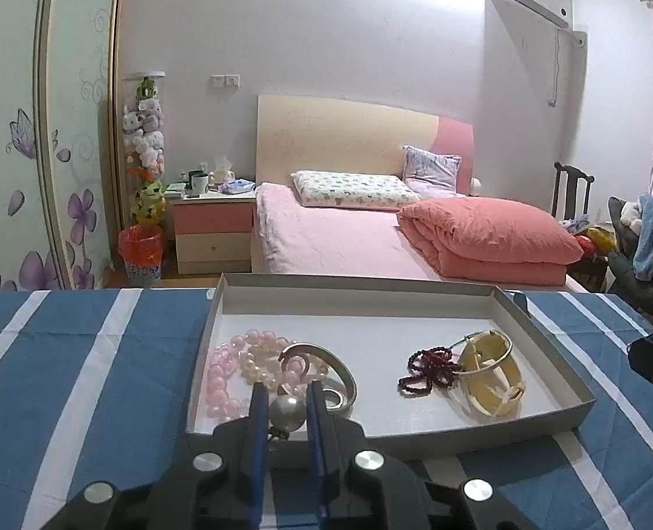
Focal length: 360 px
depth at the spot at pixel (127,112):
1.64m
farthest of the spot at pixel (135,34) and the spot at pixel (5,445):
The spot at pixel (135,34)
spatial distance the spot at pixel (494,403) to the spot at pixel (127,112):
2.10m
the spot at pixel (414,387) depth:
0.28m
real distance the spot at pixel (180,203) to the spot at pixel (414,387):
1.79m
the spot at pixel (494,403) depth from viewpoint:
0.25m
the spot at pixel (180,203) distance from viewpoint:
1.79m
